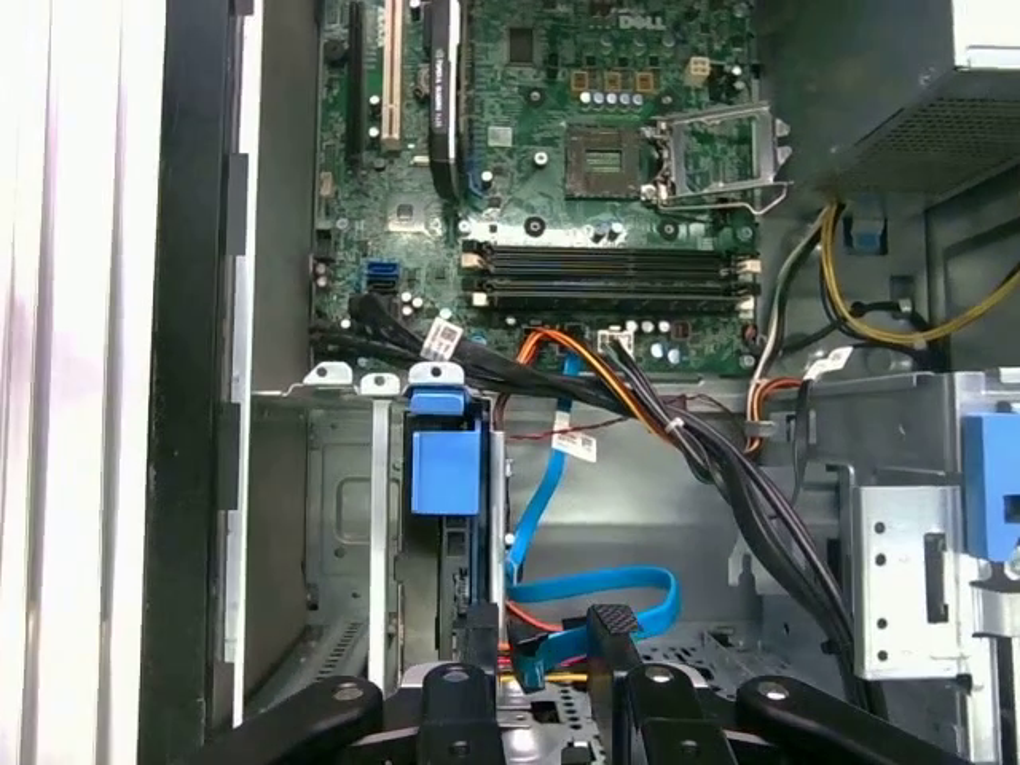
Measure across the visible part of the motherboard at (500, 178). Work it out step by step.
Actual size ≈ 24.0 cm
Edge pixels: (319, 171), (765, 189)
Size in pixels = √((765 - 319)² + (189 - 171)²) = 446 px
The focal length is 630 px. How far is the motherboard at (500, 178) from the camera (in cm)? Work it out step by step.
Distance = focal length · actual size / size in pixels = 630 · 24.0 / 446 = 33.9 cm
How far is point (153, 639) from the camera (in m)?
0.177
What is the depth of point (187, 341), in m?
0.182
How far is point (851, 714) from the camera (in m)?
0.102
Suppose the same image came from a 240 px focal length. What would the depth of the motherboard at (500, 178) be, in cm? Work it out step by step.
Distance = focal length · actual size / size in pixels = 240 · 24.0 / 446 = 12.9 cm
